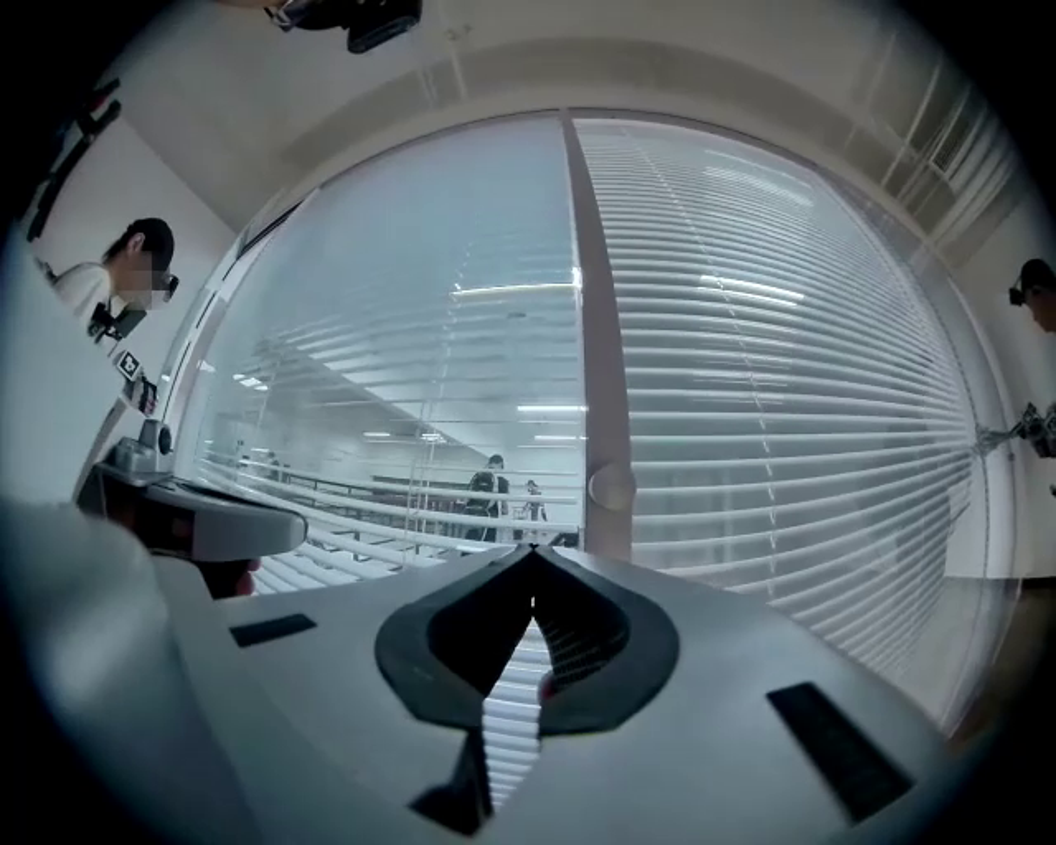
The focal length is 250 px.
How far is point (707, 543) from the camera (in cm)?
15.3
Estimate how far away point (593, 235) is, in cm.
25.3
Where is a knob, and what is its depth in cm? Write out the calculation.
Location: (611, 486)
Endpoints: (610, 462), (610, 510)
Size in pixels = 510 - 462 = 48 px
Real size ≈ 3.5 cm
Depth = focal length × real size / size in pixels = 250 × 3.5 / 48 = 18.2 cm
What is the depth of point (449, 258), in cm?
30.7
